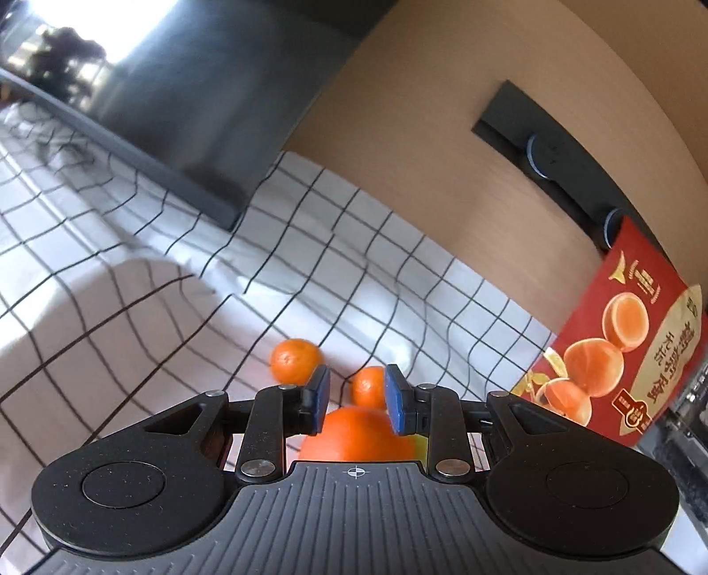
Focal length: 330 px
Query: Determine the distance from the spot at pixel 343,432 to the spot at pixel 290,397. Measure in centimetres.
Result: It comes to 8.8cm.
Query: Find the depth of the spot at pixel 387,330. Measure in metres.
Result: The camera is 0.338m from the spot at pixel 387,330.
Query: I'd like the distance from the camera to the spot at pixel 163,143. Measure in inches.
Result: About 8.9in.
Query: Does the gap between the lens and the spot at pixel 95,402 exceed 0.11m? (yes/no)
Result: yes
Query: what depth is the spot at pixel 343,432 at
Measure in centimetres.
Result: It's roughly 17.4cm from the lens.
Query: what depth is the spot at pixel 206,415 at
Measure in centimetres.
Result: Roughly 7.8cm.
